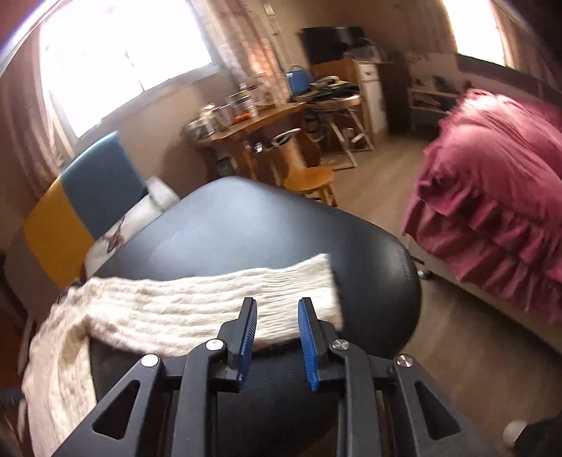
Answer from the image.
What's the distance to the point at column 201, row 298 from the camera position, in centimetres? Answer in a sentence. The estimated depth of the point at column 201, row 298 from the camera is 24.4 cm.
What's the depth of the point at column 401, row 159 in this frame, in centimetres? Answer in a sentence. The z-distance from the camera to the point at column 401, row 159 is 130.3 cm.
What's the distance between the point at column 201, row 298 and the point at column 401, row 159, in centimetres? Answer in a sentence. Measured point to point, the point at column 201, row 298 and the point at column 401, row 159 are 161.3 cm apart.
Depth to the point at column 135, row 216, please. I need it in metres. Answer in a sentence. Along the camera's viewing axis, the point at column 135, row 216 is 0.749 m out.
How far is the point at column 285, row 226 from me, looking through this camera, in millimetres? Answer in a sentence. The depth of the point at column 285, row 226 is 300 mm.
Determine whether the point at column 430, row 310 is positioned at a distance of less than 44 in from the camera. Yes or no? Yes
